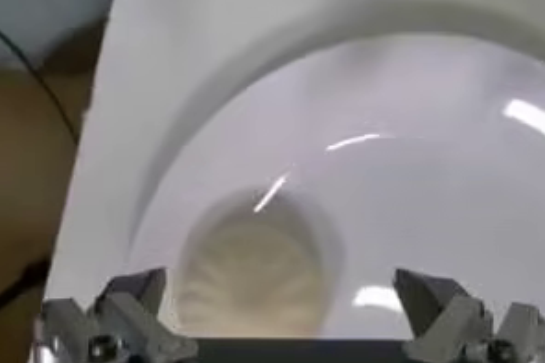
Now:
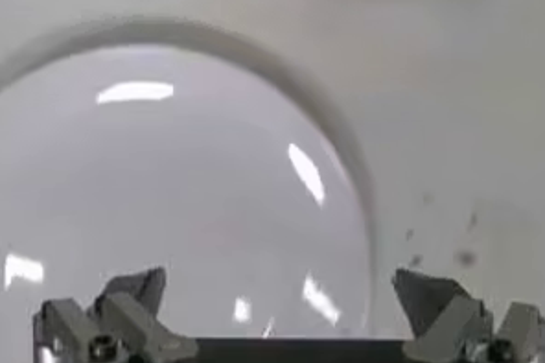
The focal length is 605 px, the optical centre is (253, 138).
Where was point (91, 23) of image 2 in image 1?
[340, 11]
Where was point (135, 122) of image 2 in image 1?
[396, 135]
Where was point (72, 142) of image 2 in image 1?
[319, 160]
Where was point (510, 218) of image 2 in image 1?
out of view
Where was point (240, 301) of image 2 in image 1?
out of view
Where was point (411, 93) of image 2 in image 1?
out of view
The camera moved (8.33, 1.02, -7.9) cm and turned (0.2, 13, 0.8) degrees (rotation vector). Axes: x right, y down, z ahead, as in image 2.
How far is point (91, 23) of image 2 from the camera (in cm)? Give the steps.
Match in image 1: (340, 11)
Lens distortion: small
With the camera's turn undone = (340, 11) rotated by (-0.2, -13, -0.8) degrees = (200, 14)
Shift in x = 200 - 91 = 109 px
Pixels from centre = 200 - 253 = -53 px
Depth = (focal length * move right - pixels from centre * move ahead) / shift = (605 * 8.33 - (-53) * (-7.9)) / 109 = (5039.65 - 418.7) / 109 = 4620.95 / 109 = 42.4 cm
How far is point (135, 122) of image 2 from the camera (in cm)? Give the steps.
Match in image 1: (396, 135)
Lens distortion: small
With the camera's turn undone = (396, 135) rotated by (-0.2, -13, -0.8) degrees = (256, 136)
Shift in x = 256 - 135 = 121 px
Pixels from centre = 256 - 253 = 3 px
Depth = (focal length * move right - pixels from centre * move ahead) / shift = (605 * 8.33 - 3 * (-7.9)) / 121 = (5039.65 - (-23.7)) / 121 = 5063.35 / 121 = 41.8 cm
